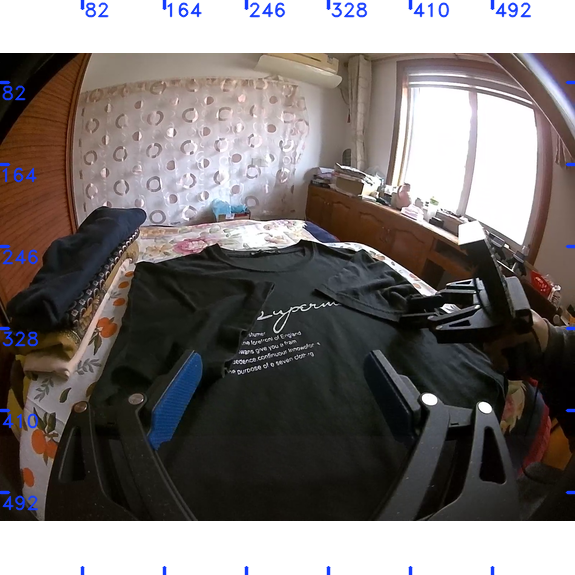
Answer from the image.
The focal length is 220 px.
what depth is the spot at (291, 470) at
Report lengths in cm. That's 11.8 centimeters.
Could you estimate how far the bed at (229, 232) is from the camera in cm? Looks like 126.0 centimeters.
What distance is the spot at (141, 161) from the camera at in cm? 134.5 centimeters or so.
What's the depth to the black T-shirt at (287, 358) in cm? Looks like 21.0 centimeters.
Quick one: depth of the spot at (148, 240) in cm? Depth: 108.2 centimeters.
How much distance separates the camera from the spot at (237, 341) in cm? Estimated at 21.6 centimeters.
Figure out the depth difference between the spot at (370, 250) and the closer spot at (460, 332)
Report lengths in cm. 33.0 centimeters.
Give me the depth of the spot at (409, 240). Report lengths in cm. Estimated at 131.0 centimeters.
